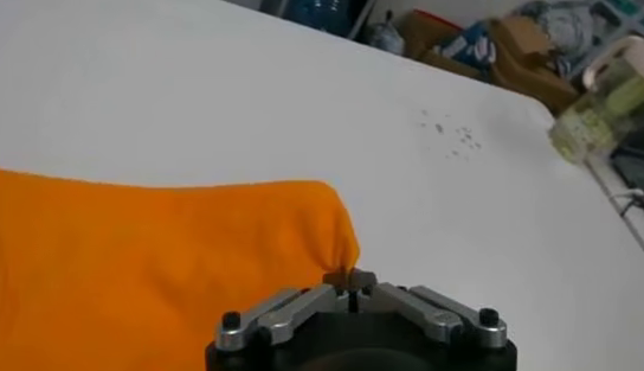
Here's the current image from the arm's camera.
| camera depth of the T-shirt at pixel 124,270 | 26.7 centimeters. |
| farther target (the point at 36,275, the point at 257,158) | The point at 257,158. |
| the point at 455,336 vs the point at 275,260 closest | The point at 455,336. |
| lens-to-point at 617,148 distance | 70.6 centimeters. |
| the point at 155,315 distance from lens | 26.0 centimeters. |
| estimated depth of the point at 113,176 | 29.4 centimeters. |
